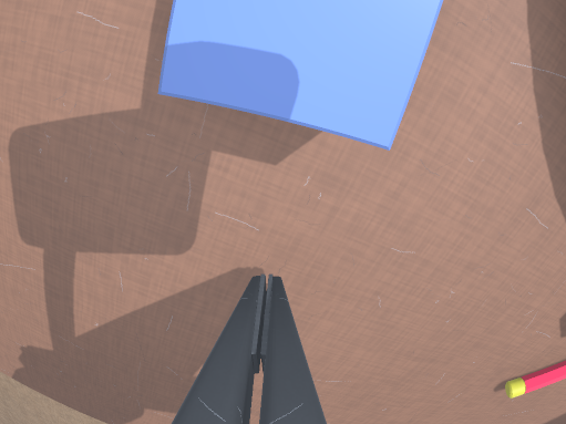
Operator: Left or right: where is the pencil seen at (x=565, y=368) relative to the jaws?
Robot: Right
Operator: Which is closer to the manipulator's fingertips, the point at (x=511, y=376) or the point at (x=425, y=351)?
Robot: The point at (x=425, y=351)
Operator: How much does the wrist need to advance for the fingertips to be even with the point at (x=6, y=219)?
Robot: 1.1 cm
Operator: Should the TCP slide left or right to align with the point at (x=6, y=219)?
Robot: Left
